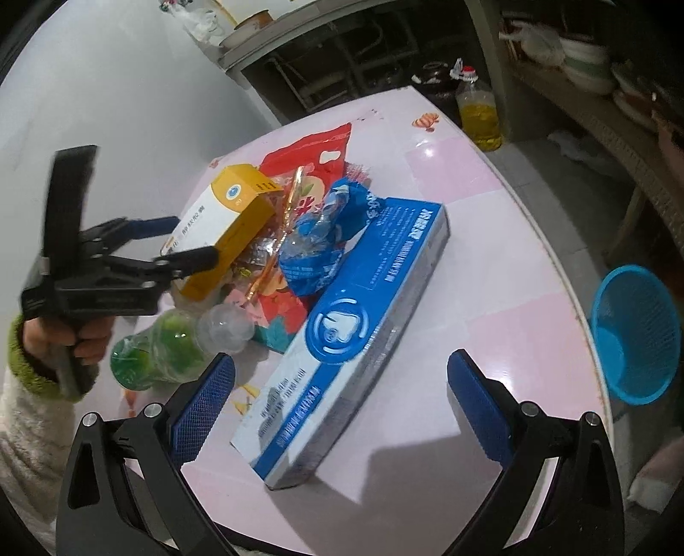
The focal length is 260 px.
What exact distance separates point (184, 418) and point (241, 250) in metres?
0.19

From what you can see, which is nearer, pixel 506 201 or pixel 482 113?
pixel 506 201

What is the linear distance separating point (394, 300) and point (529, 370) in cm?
9.1

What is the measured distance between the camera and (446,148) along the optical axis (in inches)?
9.33

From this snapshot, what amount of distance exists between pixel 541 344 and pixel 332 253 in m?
0.14

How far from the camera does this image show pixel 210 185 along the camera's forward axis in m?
0.23

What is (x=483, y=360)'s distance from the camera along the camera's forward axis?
131 millimetres

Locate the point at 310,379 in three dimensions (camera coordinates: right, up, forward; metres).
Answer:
(-0.016, -0.053, 0.137)

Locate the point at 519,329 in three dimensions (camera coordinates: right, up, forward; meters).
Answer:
(0.107, -0.028, 0.128)

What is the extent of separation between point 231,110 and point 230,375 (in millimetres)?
1071

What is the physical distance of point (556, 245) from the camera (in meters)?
0.55

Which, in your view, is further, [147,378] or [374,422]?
[147,378]

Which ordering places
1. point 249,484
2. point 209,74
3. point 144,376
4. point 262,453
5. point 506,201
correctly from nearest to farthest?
1. point 262,453
2. point 249,484
3. point 506,201
4. point 144,376
5. point 209,74

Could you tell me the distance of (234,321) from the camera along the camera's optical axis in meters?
0.18

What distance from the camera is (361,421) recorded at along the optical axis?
0.477 ft

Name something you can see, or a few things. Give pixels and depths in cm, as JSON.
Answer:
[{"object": "pink table", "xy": [505, 274], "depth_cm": 14.9}, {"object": "long blue box", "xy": [355, 342], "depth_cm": 13.7}]

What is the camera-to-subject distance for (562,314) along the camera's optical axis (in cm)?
11.7

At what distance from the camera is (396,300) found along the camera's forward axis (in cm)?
14.1
